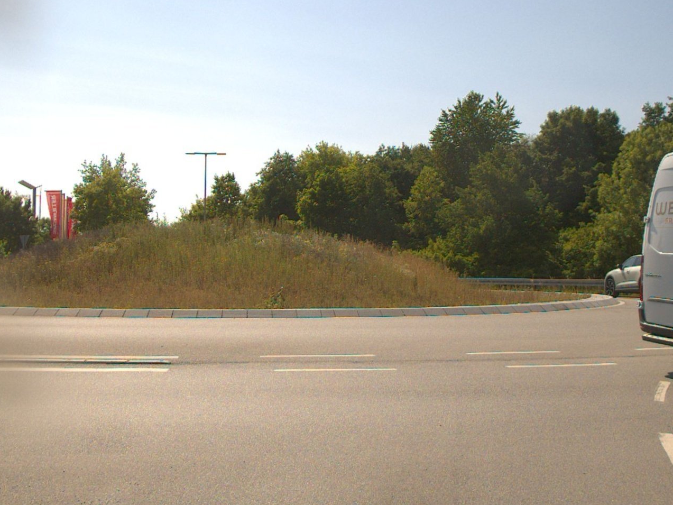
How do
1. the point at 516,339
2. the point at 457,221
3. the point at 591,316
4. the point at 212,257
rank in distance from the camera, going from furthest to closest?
the point at 457,221 > the point at 212,257 > the point at 591,316 > the point at 516,339

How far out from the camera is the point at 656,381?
383 inches

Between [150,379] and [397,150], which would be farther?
[397,150]

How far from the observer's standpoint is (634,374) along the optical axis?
10133mm

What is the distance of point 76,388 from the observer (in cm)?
869

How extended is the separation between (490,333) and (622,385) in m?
5.32

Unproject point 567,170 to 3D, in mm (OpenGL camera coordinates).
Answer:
(17653, 5974, -65813)

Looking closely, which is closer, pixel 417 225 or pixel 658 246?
pixel 658 246

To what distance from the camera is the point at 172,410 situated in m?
7.63

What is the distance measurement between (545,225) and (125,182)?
39.8 metres

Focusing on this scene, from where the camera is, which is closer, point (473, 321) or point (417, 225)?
point (473, 321)

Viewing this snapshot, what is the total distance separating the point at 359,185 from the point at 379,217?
4031mm

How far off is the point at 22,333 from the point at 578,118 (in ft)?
200

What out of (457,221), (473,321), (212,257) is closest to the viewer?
(473,321)

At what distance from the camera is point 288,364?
34.6 ft

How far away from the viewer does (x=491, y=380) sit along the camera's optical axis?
9662 millimetres

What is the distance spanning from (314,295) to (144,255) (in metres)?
7.78

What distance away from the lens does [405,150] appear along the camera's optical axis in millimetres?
77037

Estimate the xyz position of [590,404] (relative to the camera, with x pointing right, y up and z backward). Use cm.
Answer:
(239, -136, -816)

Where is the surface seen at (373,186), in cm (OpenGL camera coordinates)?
(303, 521, -7040)

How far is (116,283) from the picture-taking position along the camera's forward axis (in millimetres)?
24946

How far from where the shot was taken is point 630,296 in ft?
35.0

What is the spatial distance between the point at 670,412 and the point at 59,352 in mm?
7794
